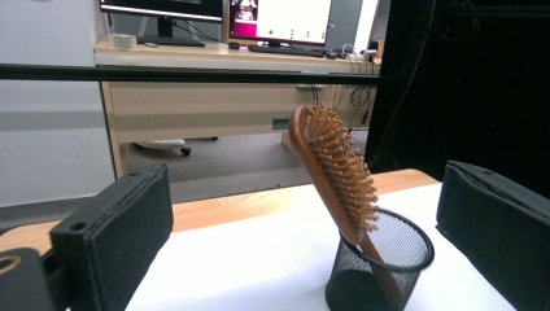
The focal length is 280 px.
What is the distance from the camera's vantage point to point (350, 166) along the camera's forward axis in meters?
0.222

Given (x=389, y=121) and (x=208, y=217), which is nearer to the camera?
(x=208, y=217)

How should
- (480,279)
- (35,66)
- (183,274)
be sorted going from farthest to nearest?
(35,66) → (480,279) → (183,274)

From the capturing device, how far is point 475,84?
50.16 inches

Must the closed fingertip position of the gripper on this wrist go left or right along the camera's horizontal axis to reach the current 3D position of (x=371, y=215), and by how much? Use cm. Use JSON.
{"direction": "right", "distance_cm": 7.0}

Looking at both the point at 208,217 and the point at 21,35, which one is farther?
the point at 21,35

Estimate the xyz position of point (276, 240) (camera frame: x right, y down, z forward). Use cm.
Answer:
(0.1, 11.9, 39.4)

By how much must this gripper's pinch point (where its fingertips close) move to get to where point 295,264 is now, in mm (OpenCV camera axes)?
(15, 132, 243)

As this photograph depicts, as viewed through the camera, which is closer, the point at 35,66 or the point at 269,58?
the point at 35,66

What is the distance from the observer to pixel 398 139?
4.772 ft

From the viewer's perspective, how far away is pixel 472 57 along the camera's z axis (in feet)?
4.150

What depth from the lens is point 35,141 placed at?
3.740ft

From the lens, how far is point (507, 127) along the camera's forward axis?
1.173 meters

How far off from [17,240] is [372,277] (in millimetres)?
450

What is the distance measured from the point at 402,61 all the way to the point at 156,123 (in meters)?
1.218

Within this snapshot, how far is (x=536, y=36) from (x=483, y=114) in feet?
1.112

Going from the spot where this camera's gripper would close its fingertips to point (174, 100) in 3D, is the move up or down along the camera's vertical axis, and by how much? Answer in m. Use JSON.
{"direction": "up", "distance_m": 0.265}

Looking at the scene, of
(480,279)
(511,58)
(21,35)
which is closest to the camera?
(480,279)

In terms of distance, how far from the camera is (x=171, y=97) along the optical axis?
51.32 inches

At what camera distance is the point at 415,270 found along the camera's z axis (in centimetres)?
23.8

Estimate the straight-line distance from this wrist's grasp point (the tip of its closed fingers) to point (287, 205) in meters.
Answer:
0.391

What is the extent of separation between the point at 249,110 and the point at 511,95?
45.66 inches

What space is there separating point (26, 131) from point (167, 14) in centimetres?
86.3

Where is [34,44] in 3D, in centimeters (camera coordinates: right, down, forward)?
(-88.9, -40.7, 102.8)

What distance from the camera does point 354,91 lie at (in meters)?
1.677

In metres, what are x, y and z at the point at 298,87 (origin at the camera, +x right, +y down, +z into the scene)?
(0.125, -0.369, 1.532)

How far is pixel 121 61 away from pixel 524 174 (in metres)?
1.698
